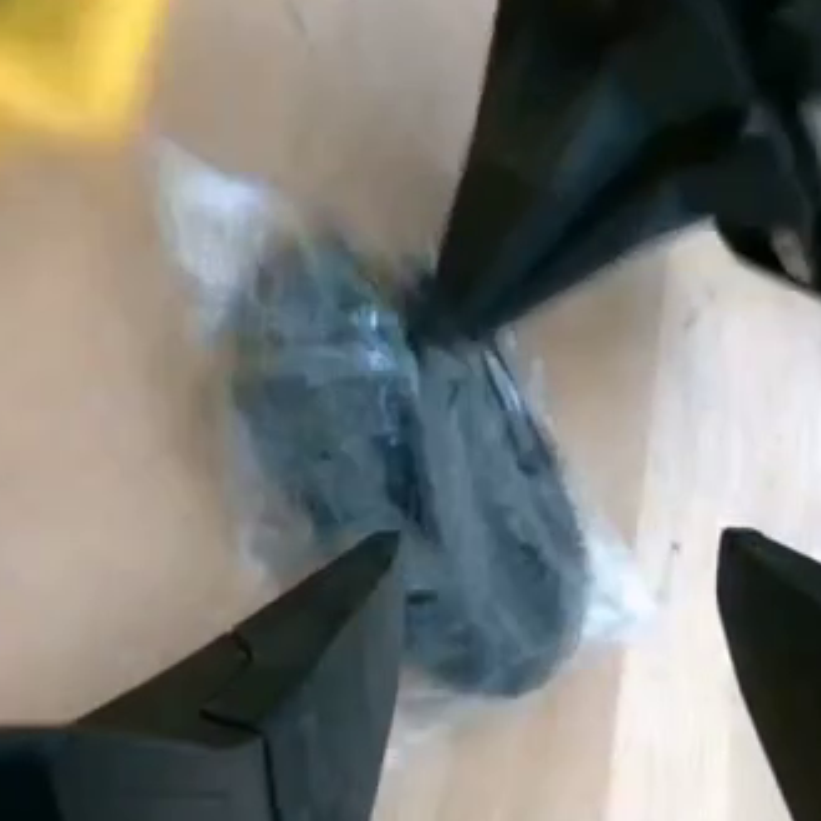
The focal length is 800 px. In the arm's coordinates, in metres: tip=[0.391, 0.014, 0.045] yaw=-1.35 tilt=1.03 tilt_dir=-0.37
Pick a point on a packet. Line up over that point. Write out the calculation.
Packet: pixel (404, 483)
Going straight down, the gripper lands at: (351, 615)
Offset right in the image ≈ 0.005 m
Offset up in the image ≈ 0.024 m
Image right, in the arm's axes = (cos(yaw), sin(yaw)) = (cos(-1.35), sin(-1.35)) = (0.219, -0.976)
Image up, in the arm's axes = (-sin(yaw), cos(yaw)) = (0.976, 0.219)
Move = offset right × image right + offset up × image up = 0.005 × (0.219, -0.976) + 0.024 × (0.976, 0.219) = (0.025, 0.000) m
Target = tip + move = (0.391, 0.014) + (0.025, 0.000) = (0.416, 0.014) m
Distance to move = √(0.025² + 0.000²) = 0.025 m
Lined up before the move (within 0.02 m)? 0.025 ≥ 0.02, so no
